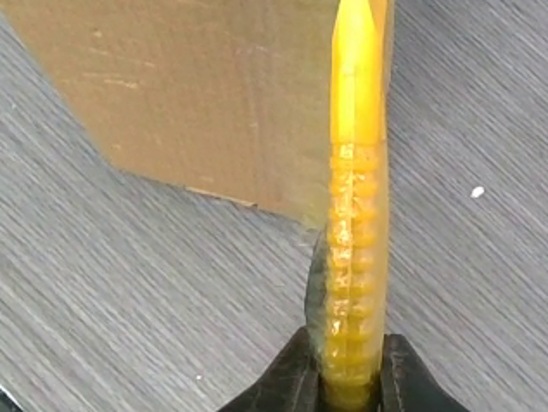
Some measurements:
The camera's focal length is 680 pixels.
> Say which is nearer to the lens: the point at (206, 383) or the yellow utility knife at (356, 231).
The yellow utility knife at (356, 231).
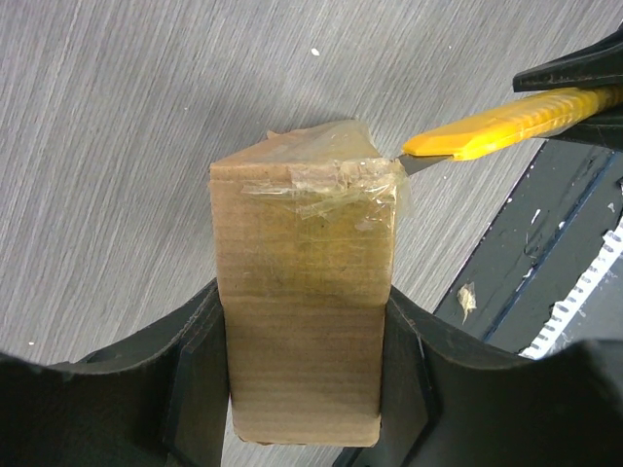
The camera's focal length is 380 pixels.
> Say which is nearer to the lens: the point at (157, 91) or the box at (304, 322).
The box at (304, 322).
